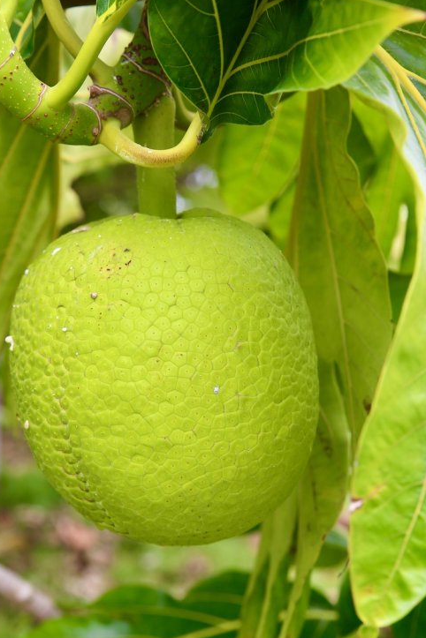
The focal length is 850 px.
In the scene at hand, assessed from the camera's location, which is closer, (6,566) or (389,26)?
(389,26)

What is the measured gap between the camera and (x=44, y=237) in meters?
0.87

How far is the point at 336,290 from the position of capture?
26.2 inches

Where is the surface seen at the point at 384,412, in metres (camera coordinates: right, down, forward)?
(0.08, 0.05, 0.41)

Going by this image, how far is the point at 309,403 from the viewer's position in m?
0.55

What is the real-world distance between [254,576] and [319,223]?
0.32m

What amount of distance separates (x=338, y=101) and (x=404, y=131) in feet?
0.67

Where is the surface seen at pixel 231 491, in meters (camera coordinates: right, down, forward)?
(0.01, 0.11, 0.52)

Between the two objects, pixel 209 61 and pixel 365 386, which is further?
pixel 365 386

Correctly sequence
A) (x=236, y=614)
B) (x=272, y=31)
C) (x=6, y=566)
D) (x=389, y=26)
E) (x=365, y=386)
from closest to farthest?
(x=389, y=26), (x=272, y=31), (x=365, y=386), (x=236, y=614), (x=6, y=566)

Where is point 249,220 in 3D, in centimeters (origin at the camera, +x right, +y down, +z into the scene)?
(5, -15, 128)

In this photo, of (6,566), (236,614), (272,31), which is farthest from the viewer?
(6,566)

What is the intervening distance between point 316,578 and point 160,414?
6.80 feet

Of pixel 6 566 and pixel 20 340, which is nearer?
pixel 20 340

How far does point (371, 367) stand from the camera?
62cm

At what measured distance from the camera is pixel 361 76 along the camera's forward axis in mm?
501

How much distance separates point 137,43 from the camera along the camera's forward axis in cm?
56

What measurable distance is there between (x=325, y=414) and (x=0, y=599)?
82.3 inches

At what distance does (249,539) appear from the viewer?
292cm

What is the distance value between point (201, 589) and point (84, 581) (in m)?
1.73

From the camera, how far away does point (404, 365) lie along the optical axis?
0.41 metres

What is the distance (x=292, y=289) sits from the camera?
1.83ft

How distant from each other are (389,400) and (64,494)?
25 cm
